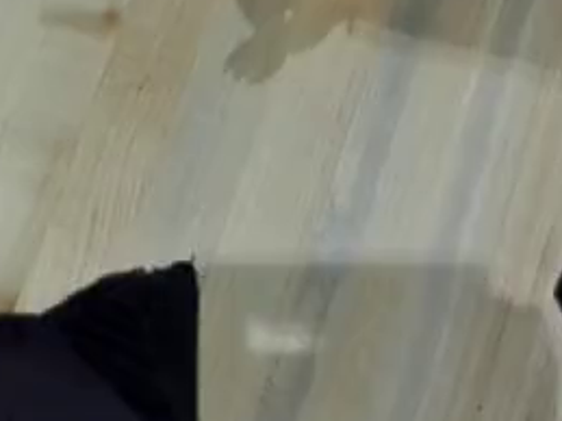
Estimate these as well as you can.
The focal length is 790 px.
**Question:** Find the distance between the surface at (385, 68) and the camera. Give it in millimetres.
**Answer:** That's 429 mm.

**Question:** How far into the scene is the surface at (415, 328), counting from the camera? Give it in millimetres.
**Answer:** 406 mm.

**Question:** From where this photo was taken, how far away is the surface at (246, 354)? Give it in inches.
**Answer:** Looks like 15.9 in.

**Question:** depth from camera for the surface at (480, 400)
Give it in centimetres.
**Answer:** 40.1 cm or so.

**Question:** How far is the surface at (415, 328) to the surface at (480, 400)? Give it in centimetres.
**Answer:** I'd say 4.6 cm.

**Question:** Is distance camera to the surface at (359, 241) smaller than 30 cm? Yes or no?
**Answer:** no

